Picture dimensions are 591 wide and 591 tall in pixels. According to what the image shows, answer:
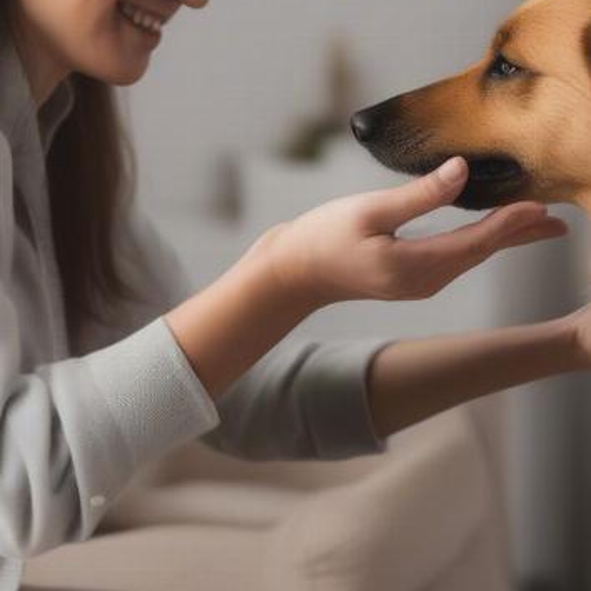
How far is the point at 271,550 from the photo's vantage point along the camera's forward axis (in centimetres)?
194

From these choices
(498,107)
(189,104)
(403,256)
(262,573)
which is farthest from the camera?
(189,104)

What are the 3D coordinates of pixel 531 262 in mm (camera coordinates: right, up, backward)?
(446, 61, -2925)

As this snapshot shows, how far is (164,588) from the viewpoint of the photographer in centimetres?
192

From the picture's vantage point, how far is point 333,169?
106 inches

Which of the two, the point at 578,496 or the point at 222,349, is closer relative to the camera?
the point at 222,349

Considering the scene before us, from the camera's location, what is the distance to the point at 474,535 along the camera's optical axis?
2.29 meters

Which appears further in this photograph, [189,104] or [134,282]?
[189,104]

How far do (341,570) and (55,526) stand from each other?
2.95ft

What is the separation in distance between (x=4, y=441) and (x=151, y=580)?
0.96 metres

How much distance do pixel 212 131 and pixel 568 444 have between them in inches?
38.1

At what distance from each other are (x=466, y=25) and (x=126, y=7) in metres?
1.94

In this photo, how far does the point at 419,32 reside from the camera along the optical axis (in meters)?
3.00

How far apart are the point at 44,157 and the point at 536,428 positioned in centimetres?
197

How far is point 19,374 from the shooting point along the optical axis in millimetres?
1027

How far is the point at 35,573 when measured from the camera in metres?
1.94

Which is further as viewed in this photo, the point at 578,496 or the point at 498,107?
the point at 578,496

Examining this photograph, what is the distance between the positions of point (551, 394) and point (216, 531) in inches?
47.0

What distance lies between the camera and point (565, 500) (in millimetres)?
3139

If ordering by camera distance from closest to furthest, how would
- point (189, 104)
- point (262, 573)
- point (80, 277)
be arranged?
point (80, 277) < point (262, 573) < point (189, 104)

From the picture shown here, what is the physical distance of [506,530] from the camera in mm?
2594

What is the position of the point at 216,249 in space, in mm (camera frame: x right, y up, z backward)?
(-140, 81, -2740)

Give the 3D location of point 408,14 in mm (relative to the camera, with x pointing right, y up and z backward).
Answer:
(219, 546, -2991)
